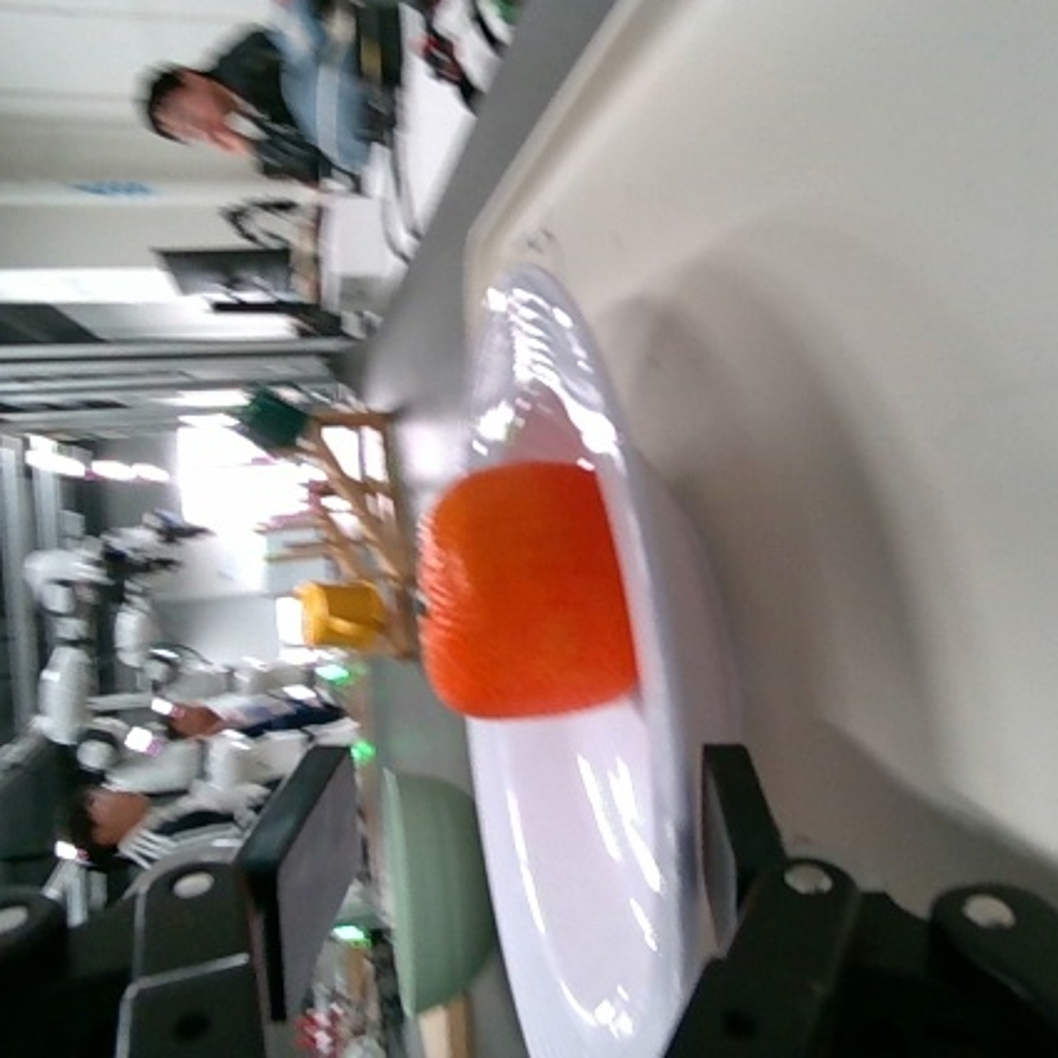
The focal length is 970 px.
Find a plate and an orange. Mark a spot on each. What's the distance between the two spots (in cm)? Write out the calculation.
Plate: pixel (583, 795), depth ~ 30.7 cm
Orange: pixel (524, 623), depth ~ 22.7 cm
Gap across the image ~ 7.0 cm
Depth gap = 30.7 - 22.7 = 8.0 cm
Distance = sqrt(gap across the image**2 + depth gap**2) = sqrt(7.0**2 + 8.0**2) = 10.6 cm
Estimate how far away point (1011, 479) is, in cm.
12.2
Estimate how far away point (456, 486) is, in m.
0.244
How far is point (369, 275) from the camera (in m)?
1.099
